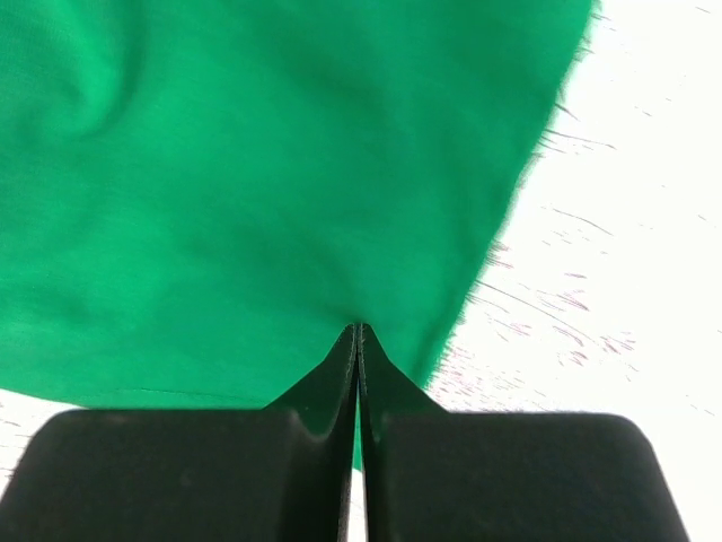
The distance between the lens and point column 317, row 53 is 4.5in.
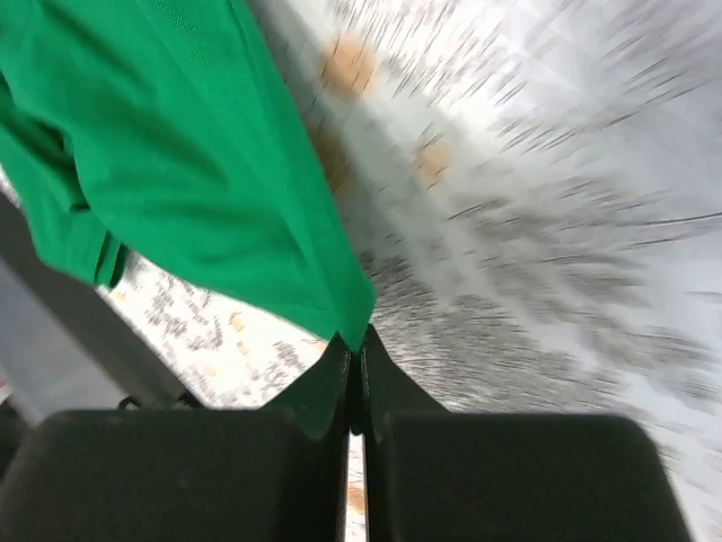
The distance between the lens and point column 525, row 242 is 6.1in.
